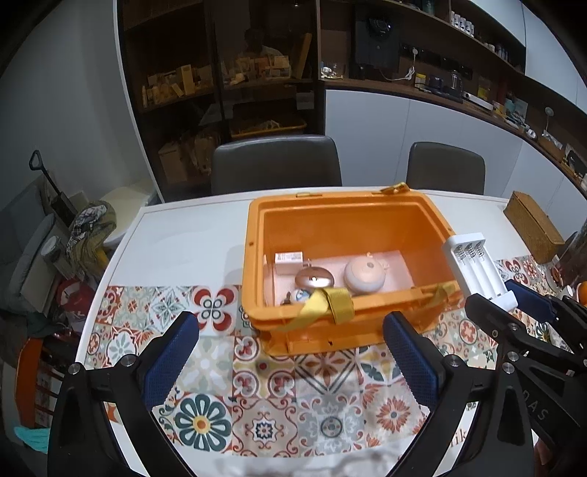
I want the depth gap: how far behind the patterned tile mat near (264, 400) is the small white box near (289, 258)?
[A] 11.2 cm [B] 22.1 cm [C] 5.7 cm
A
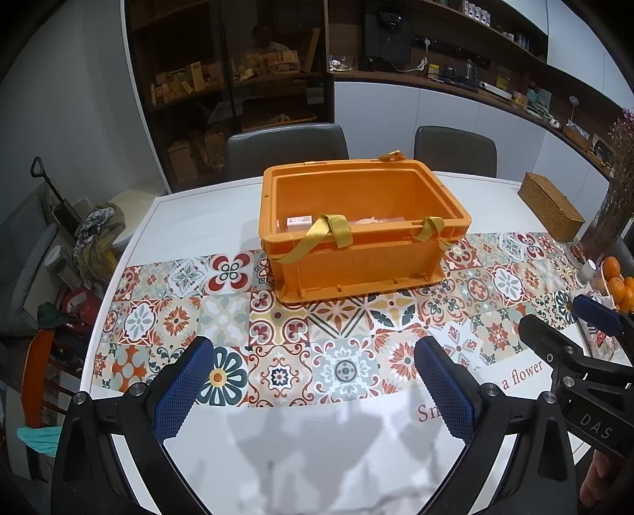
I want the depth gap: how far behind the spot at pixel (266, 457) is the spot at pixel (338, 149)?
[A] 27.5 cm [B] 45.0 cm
B
